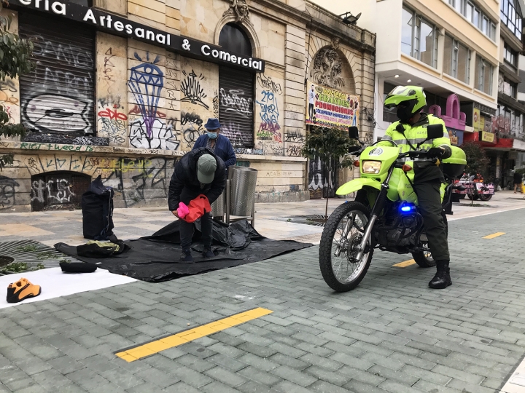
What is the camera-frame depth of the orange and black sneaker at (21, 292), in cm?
382.6
